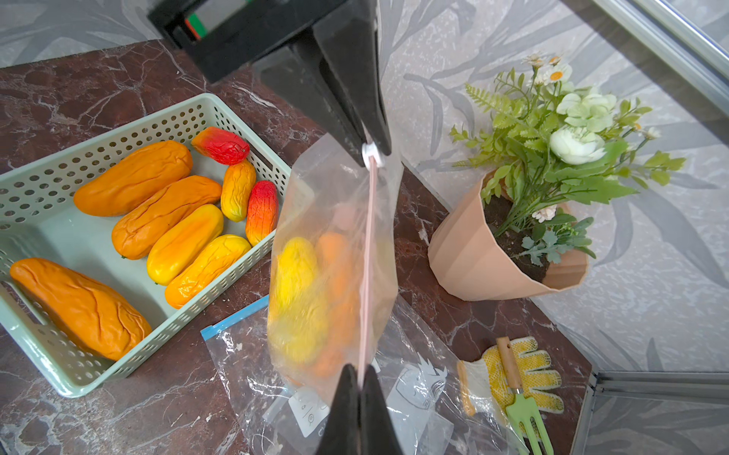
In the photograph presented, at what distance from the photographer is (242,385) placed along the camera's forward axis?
351 mm

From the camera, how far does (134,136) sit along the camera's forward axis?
38.2cm

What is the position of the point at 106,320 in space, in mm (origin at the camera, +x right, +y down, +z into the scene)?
(-289, 100, 295)

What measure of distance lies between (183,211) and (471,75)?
53.3 cm

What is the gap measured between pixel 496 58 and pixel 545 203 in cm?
24.5

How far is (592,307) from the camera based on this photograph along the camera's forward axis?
1.714 ft

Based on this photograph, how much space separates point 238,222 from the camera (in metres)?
0.435

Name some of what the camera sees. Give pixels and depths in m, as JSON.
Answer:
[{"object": "small white slider", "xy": [371, 151], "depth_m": 0.144}, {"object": "small green hand fork", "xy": [522, 413], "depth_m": 0.446}, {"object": "yellow-dotted garden glove", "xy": [532, 367], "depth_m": 0.490}, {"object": "light-blue closure strip", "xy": [234, 317], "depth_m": 0.380}]

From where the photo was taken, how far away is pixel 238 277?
0.394 m

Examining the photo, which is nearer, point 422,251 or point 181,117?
point 181,117

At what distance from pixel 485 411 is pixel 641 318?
1.122 feet

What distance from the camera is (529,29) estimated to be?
1.254ft

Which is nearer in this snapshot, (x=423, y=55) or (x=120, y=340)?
(x=120, y=340)

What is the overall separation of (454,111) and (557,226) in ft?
0.902

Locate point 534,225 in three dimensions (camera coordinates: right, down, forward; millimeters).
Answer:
(304, -5, 435)

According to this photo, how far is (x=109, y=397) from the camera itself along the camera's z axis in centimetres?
30.8

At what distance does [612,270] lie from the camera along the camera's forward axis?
46.7 centimetres

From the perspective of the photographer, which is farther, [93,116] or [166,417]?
[93,116]
